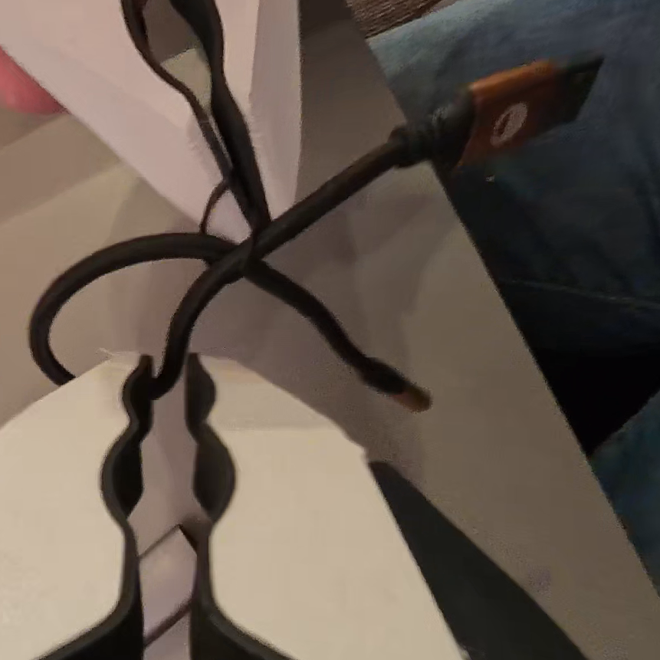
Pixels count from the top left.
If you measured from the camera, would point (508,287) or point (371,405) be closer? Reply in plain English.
Point (371,405) is nearer.

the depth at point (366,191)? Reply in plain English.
Point (366,191) sits about 28.3 centimetres away.

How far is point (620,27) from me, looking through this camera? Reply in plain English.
Looks like 36.8 centimetres.

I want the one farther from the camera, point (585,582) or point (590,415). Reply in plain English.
Point (590,415), by depth.

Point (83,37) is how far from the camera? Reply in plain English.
The camera is 10.2 centimetres from point (83,37).

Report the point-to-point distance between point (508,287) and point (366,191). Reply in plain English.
I get 14.5 centimetres.

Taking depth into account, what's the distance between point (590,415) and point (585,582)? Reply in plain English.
I'd say 21.8 centimetres.

